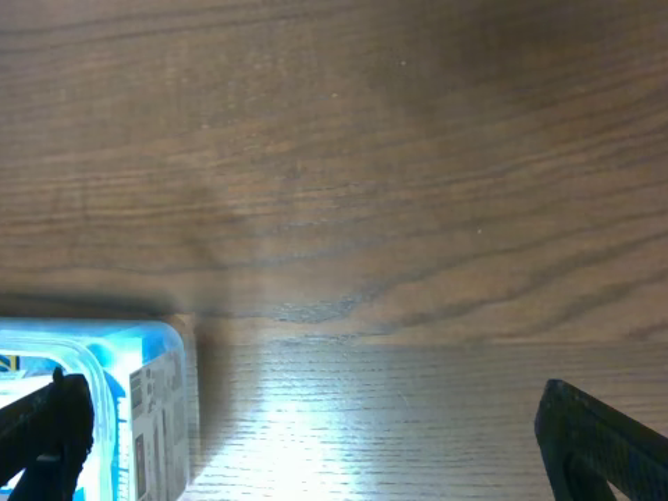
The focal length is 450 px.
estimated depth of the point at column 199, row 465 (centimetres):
28
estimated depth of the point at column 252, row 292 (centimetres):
27
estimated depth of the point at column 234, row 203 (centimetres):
27
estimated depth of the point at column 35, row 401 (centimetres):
8
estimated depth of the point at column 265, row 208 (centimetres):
27
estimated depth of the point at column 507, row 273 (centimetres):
25
